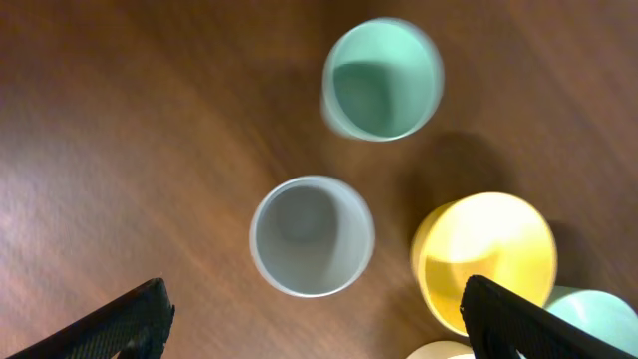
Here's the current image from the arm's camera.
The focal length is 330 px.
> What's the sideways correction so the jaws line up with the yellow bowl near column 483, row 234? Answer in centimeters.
15.9 centimeters to the right.
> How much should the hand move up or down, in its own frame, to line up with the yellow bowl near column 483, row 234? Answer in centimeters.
Move the gripper 11.3 centimeters down.
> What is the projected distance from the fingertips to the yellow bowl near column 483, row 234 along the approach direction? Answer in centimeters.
The yellow bowl near column 483, row 234 is 18.8 centimeters ahead.
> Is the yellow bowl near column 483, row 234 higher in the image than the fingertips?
Yes.
